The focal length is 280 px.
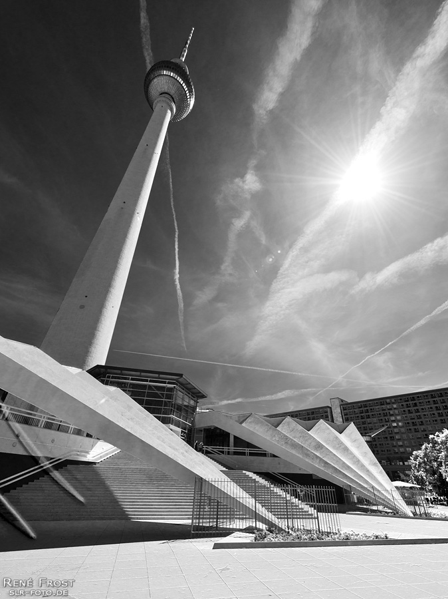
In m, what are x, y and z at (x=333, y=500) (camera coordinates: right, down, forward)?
(10.06, 18.45, 25.95)

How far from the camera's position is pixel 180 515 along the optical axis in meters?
13.8

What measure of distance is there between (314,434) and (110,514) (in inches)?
736

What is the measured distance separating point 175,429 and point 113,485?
13032 millimetres

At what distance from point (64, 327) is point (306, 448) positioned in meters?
23.0

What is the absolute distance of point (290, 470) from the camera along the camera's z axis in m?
25.6

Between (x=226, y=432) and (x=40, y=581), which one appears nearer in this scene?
(x=40, y=581)

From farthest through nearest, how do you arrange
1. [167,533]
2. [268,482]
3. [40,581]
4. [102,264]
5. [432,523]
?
1. [102,264]
2. [268,482]
3. [432,523]
4. [167,533]
5. [40,581]

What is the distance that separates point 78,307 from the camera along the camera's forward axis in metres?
25.9

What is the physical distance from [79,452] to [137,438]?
33.1 feet

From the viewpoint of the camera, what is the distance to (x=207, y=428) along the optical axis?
33.2 m

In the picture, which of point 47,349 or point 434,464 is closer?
point 47,349

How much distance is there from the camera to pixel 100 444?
19938 mm

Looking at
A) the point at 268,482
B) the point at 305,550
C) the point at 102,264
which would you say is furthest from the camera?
the point at 102,264

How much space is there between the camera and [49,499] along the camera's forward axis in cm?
1295

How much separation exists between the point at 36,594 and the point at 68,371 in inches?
324

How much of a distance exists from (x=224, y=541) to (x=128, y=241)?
2740 centimetres

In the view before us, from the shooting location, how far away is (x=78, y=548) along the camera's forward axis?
8047 mm

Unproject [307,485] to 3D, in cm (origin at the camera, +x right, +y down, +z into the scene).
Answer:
(729, 1625, 2466)

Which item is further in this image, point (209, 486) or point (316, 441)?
point (316, 441)

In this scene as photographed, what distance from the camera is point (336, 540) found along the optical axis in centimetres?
969

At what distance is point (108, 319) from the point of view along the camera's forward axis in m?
26.7

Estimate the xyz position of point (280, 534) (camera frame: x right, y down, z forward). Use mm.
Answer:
(2074, 8574, 10289)
